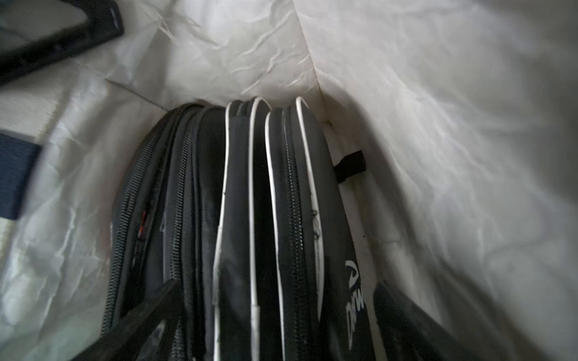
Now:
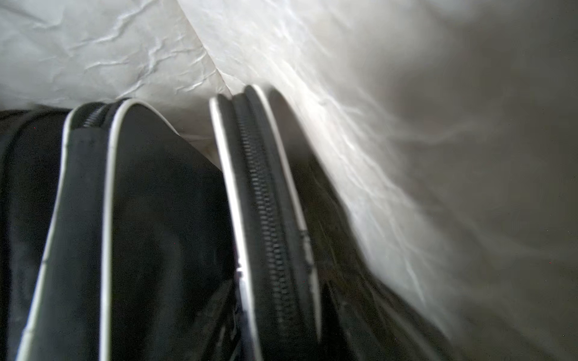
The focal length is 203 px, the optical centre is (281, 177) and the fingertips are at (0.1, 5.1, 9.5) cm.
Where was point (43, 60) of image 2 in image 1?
[209, 70]
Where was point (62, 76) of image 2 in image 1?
[215, 80]
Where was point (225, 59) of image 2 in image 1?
[326, 60]
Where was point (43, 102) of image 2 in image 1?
[199, 97]
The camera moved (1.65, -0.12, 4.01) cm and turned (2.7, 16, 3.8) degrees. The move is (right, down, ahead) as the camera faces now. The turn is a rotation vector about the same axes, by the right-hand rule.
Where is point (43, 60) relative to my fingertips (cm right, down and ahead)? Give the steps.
Match in image 1: (209, 70)
Lens distortion: small
With the camera's turn undone = (209, 70) rotated by (-2.7, -16, -3.8) degrees = (131, 74)
Shift in x = 131 - 43 = 88 px
Pixels from centre = 131 - 281 = -150 px
Depth = (focal length · move right - pixels from centre · move ahead) / shift = (203 · 1.65 - (-150) · 4.01) / 88 = (334.95 - (-601.5)) / 88 = 936.45 / 88 = 10.6 cm
Right of the camera ≈ -12.5 cm
Down from the camera ≈ -5.7 cm
From the fingertips = (right, down, depth) - fingertips = (-12.5, -5.7, 10.6) - (0.1, 5.1, 9.5) = (-12.6, -10.8, 1.1) cm
Would the fingertips close on that exact spot? no
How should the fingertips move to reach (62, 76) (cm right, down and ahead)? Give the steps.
Match in image 1: (215, 80)
Lens distortion: small
With the camera's turn undone = (215, 80) rotated by (-2.7, -16, -3.8) degrees = (139, 85)
Shift in x = 139 - 62 = 77 px
Pixels from centre = 139 - 281 = -142 px
Depth = (focal length · move right - pixels from centre · move ahead) / shift = (203 · 1.65 - (-142) · 4.01) / 77 = (334.95 - (-569.42)) / 77 = 904.37 / 77 = 11.7 cm
Right of the camera ≈ -12.6 cm
Down from the camera ≈ -5.4 cm
From the fingertips = (right, down, depth) - fingertips = (-12.6, -5.4, 11.7) - (0.1, 5.1, 9.5) = (-12.7, -10.5, 2.2) cm
Would the fingertips close on that exact spot? no
